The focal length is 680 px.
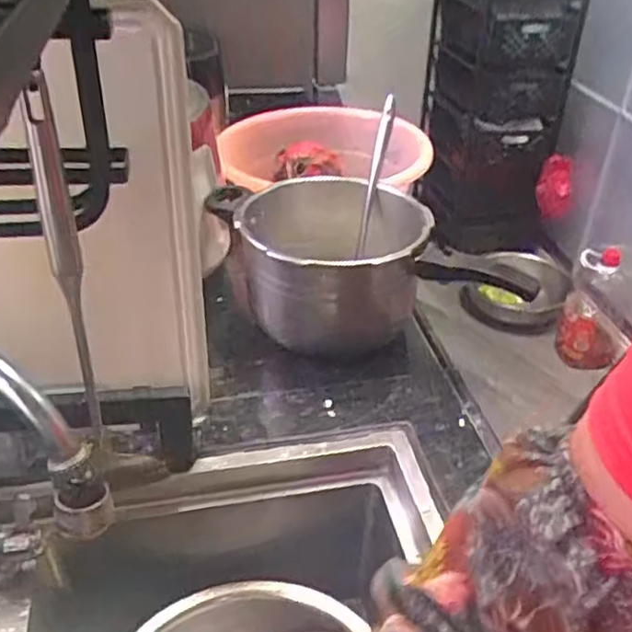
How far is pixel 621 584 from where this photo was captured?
0.273 metres

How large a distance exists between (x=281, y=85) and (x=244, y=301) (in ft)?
1.751

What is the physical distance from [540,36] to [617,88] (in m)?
0.230

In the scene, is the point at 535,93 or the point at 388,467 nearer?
the point at 388,467

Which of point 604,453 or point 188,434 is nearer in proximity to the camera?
point 604,453

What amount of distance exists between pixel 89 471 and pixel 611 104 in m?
1.683

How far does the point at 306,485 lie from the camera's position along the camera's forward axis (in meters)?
0.663

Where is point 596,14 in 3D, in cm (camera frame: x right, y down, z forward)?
(67.9, -72.9, 168.1)

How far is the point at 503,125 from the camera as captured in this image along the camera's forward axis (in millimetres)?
1778

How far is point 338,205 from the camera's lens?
2.854 feet

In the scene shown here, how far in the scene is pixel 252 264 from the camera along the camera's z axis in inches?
33.09

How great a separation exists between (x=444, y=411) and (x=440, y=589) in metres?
0.380

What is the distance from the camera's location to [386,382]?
2.418ft

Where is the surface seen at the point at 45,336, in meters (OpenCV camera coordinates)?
(-0.275, 0.021, 0.697)

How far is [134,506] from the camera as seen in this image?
2.072 feet

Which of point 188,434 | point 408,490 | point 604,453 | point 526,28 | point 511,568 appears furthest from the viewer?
point 526,28

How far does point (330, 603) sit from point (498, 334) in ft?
4.447

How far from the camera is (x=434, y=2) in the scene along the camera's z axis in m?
1.816

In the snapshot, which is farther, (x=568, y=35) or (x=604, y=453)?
(x=568, y=35)

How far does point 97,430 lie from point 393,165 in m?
0.589

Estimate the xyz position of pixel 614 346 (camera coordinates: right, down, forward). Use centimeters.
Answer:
(76.3, 7.8, 173.4)

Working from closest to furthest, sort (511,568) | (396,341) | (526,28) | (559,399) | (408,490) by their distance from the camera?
(511,568)
(408,490)
(396,341)
(526,28)
(559,399)

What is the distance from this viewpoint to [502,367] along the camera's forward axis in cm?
190.8
